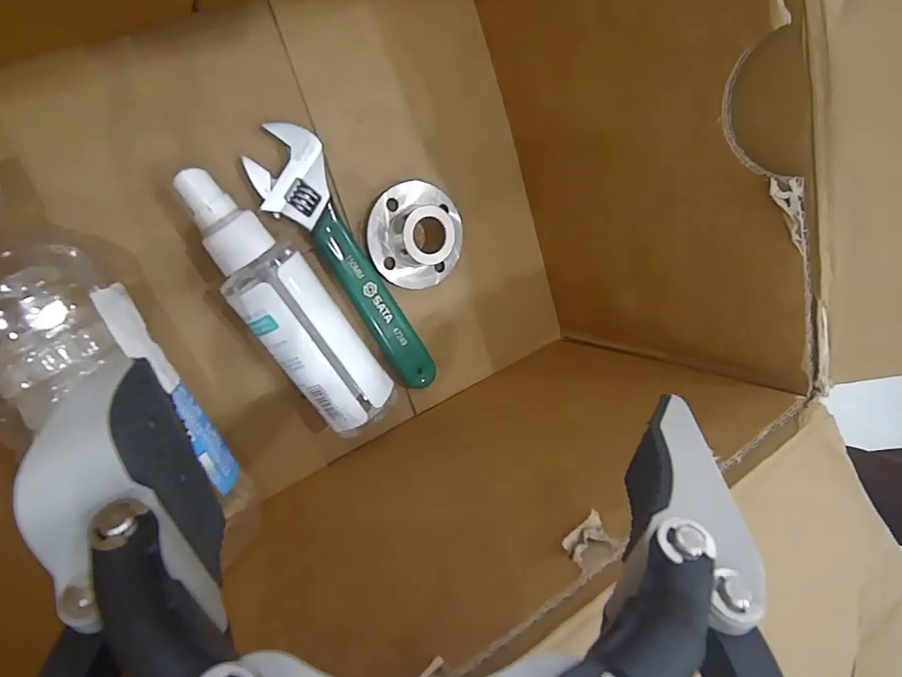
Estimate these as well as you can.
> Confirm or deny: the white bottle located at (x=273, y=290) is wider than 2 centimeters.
yep
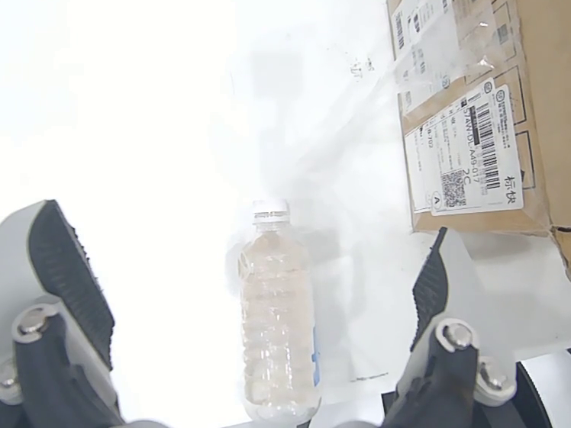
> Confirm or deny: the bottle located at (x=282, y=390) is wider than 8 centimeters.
nope
